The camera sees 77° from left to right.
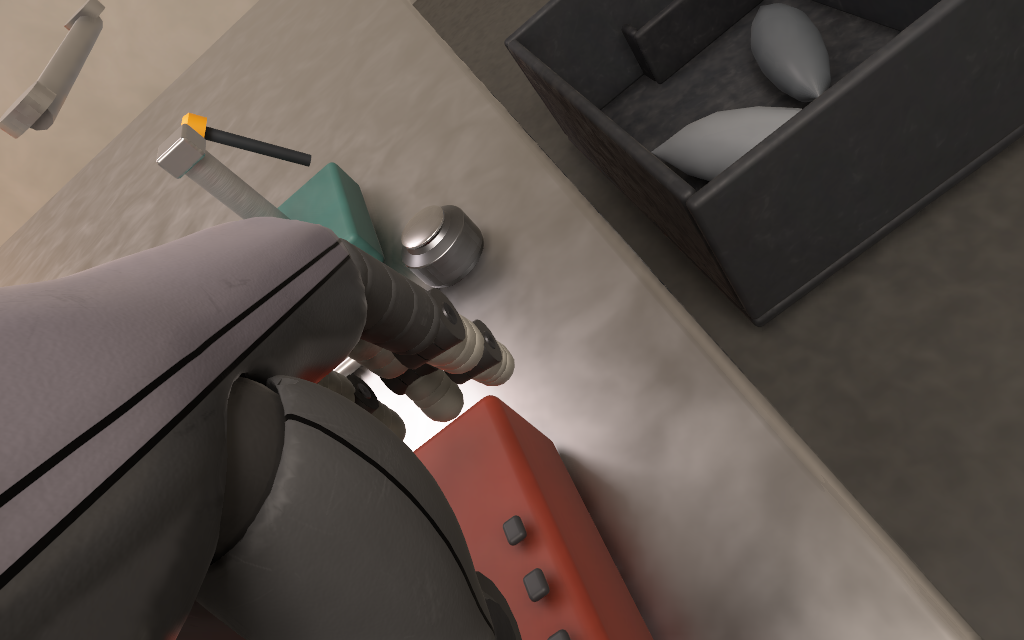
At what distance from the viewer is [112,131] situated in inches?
130.99

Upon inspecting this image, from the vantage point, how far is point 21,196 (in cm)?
336.9

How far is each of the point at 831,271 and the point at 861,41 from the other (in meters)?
0.64

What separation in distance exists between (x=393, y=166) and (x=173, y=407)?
1.870 ft

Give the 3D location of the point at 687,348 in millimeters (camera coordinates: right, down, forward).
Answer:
(87, 14, 321)

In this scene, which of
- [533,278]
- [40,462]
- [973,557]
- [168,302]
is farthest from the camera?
[973,557]

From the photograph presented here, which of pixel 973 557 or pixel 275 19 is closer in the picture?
pixel 973 557

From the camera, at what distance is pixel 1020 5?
3.268 ft

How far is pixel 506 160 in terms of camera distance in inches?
19.84

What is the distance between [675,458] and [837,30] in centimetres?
163.3

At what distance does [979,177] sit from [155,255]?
4.776 feet

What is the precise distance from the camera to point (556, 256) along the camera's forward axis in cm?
41.2

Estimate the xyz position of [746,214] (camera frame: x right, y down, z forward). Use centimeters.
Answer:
(38.7, -17.4, 107.0)

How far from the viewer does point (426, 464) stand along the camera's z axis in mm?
292

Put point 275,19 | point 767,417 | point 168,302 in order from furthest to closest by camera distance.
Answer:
point 275,19, point 767,417, point 168,302

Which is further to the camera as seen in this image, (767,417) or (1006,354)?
(1006,354)

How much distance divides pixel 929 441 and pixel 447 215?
3.052 ft

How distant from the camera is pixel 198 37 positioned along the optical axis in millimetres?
3204

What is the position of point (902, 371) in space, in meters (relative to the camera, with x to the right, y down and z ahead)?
(0.654, 0.086, 1.088)

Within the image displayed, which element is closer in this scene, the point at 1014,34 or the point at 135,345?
the point at 135,345

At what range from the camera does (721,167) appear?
4.554 ft

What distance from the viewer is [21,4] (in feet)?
9.52

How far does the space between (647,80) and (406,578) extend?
1972 millimetres
